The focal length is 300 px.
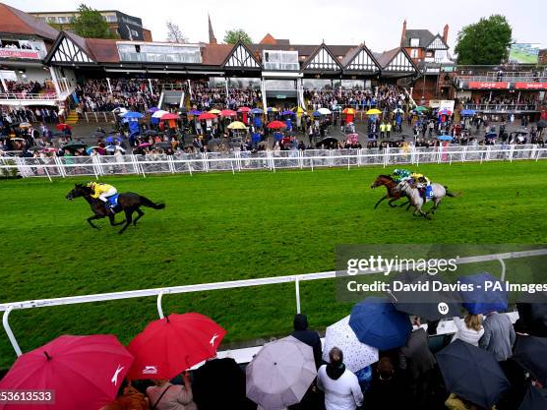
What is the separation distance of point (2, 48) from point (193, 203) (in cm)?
3316

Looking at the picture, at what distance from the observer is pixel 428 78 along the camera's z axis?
4264 cm

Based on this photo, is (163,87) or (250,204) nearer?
(250,204)

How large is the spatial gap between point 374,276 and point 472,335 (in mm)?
2224

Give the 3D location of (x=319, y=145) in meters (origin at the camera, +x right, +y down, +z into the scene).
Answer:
(3.08, -4.02, 19.80)

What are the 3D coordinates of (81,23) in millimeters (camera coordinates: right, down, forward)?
(-32444, -30777, 51159)

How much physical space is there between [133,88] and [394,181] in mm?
31939

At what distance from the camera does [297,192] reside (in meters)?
12.6

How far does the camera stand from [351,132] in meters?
26.5

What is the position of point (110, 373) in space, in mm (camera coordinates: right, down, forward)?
(-1662, 1720, 3088)

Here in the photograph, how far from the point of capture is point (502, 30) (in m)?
55.6

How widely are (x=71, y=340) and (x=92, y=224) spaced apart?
6.47 m

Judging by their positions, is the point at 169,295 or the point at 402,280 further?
the point at 169,295

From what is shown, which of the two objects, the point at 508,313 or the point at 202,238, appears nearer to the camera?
the point at 508,313

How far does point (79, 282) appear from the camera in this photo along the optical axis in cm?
681

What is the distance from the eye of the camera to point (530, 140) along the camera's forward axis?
23.6 meters

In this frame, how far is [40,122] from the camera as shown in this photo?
28.3 m

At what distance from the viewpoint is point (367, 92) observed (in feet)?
116

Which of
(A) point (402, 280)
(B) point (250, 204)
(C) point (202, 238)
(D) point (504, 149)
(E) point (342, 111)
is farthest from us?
(E) point (342, 111)

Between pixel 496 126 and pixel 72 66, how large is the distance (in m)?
45.6

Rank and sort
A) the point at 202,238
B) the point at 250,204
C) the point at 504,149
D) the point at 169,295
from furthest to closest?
1. the point at 504,149
2. the point at 250,204
3. the point at 202,238
4. the point at 169,295

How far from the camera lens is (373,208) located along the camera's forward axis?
10445mm

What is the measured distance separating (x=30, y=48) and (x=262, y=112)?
27755 mm
